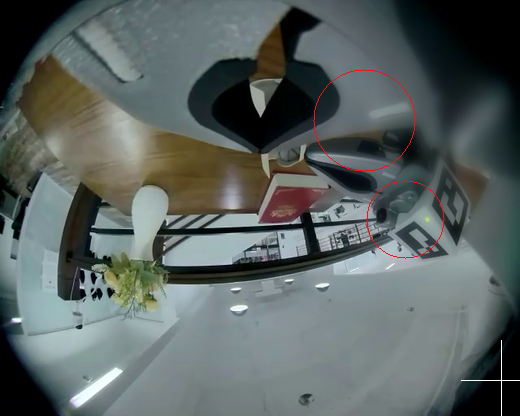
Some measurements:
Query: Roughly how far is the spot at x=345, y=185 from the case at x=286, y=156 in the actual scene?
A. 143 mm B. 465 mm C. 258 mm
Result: A
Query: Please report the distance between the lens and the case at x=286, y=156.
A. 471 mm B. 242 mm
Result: B
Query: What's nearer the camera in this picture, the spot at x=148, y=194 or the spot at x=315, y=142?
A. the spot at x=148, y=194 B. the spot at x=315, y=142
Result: B
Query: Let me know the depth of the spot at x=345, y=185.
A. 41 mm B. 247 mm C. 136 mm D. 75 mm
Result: C
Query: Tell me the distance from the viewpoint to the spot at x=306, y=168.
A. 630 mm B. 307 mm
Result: B
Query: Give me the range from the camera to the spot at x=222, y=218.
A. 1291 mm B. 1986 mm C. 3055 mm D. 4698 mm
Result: B
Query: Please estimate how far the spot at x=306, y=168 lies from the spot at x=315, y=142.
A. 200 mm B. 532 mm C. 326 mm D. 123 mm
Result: A
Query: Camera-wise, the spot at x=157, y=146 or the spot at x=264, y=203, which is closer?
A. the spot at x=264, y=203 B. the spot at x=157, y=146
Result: B
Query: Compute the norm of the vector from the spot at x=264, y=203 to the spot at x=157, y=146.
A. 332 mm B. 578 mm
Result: A
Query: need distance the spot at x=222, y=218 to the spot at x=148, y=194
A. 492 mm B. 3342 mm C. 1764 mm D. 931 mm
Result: C
